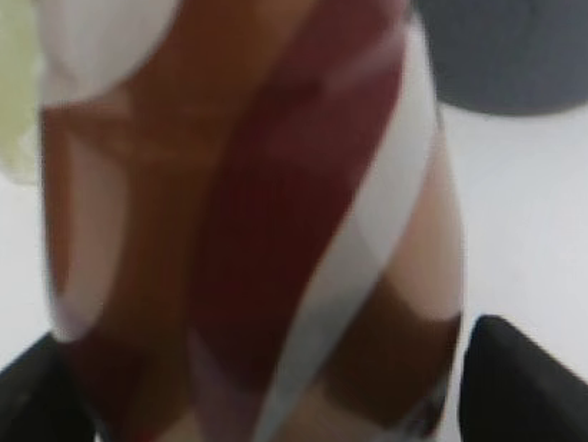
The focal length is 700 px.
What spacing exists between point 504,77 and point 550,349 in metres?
0.084

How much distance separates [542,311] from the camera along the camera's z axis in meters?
0.167

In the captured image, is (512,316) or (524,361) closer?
(524,361)

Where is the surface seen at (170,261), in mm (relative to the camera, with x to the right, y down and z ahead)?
(-13, 4, 72)

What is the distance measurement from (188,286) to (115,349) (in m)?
0.016

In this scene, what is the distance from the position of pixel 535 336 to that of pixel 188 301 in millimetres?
113

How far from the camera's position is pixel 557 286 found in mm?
171

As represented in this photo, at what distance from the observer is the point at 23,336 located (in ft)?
0.552

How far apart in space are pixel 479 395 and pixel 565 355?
0.183ft

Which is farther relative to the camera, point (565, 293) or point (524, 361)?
point (565, 293)

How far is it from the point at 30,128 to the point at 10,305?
0.048 meters

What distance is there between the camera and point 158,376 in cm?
8.0

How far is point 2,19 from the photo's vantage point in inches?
6.53

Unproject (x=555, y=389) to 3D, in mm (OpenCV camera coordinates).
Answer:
(35, 23, 95)

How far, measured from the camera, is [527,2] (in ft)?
0.612

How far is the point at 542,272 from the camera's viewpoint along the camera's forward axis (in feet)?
0.573

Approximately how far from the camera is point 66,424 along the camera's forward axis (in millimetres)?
106

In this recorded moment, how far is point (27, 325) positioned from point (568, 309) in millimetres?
130

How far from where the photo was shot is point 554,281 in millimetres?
173

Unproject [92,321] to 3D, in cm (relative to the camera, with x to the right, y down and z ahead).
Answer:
(-2.3, 1.2, 8.2)
